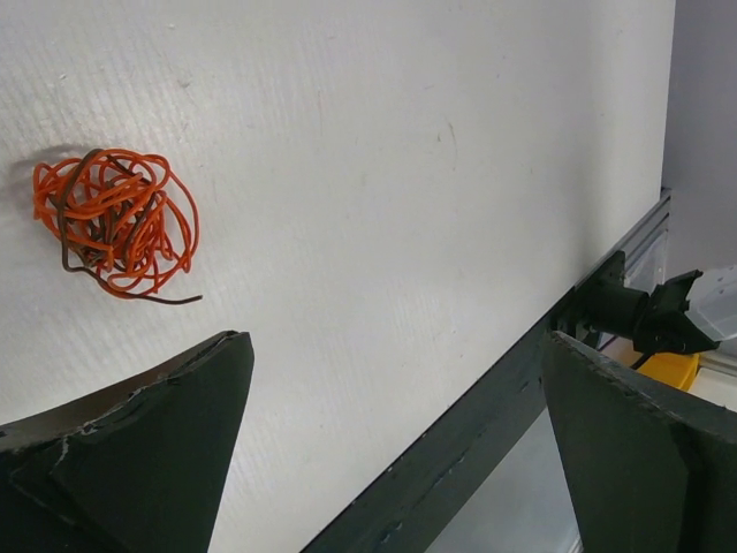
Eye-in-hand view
the surface at (714,263) z-depth - 791 mm
sensor-to-surface at (374,493) distance - 397 mm
the surface at (113,175) camera distance - 203 mm
lens-to-surface at (518,216) distance - 458 mm
the surface at (556,137)/the surface at (247,108) closer to camera - the surface at (247,108)
camera range to the surface at (715,332) - 494 mm
the surface at (113,175) / the surface at (715,332) distance - 556 mm
